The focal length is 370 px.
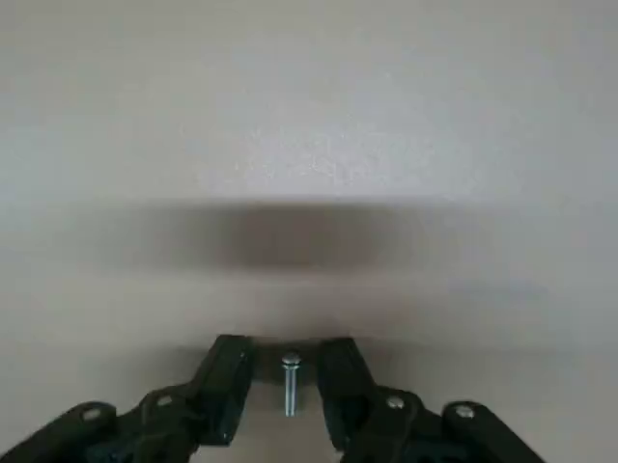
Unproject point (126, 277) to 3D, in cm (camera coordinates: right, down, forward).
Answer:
(-8.0, 1.8, 16.1)

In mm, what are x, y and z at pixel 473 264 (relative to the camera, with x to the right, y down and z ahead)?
(68, 12, 157)

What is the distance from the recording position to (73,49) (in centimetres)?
15.1

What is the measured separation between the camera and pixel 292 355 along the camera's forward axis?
0.161m

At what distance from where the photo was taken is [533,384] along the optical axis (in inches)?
6.39

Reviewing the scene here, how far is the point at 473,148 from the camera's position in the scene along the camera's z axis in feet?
0.500

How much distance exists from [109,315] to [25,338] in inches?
1.58

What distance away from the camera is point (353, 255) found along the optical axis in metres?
0.158

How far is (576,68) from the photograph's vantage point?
149 millimetres

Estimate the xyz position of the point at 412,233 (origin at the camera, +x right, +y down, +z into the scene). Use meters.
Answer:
(0.042, -0.001, 0.156)

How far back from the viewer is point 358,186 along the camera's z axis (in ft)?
0.508

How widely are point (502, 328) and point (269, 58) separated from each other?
0.491 feet

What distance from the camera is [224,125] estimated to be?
15.3cm

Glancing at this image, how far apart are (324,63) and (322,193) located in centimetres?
5.2

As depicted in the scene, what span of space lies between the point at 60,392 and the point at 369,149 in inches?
6.83

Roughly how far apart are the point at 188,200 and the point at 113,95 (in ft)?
0.173

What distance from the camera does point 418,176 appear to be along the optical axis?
6.06 inches

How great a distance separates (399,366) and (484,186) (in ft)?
0.277
